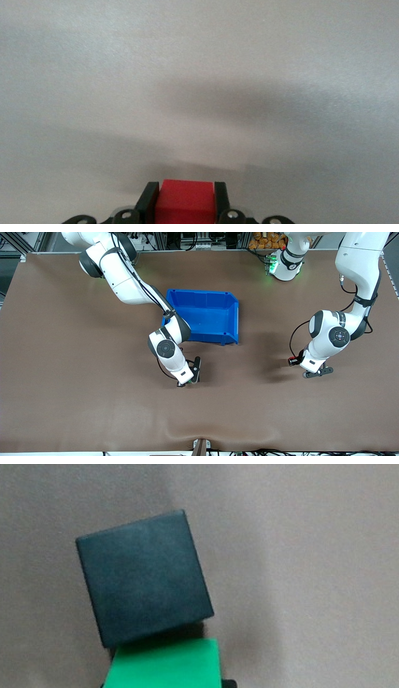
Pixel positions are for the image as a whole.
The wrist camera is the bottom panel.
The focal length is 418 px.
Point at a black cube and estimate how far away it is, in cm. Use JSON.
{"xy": [144, 576], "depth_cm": 13.0}
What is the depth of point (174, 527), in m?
0.132
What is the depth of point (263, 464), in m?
0.164
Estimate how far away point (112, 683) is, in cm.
12.6
